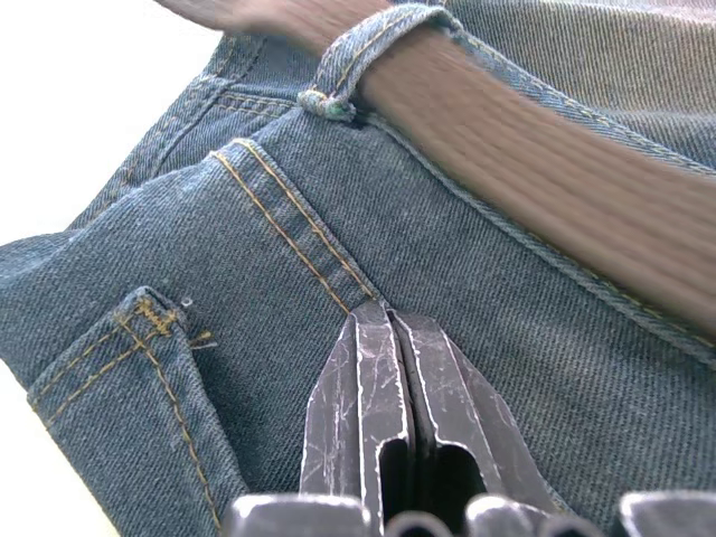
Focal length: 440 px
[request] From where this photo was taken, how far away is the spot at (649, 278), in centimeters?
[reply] 9.0 cm
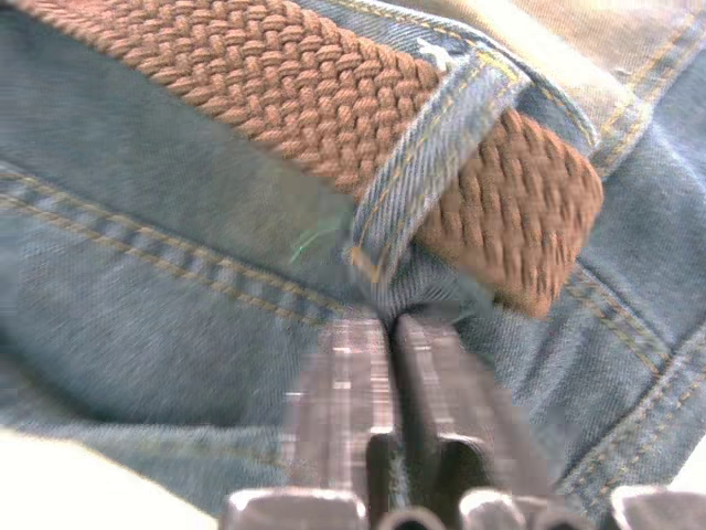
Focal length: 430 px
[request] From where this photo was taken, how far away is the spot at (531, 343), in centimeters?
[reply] 10.4 cm
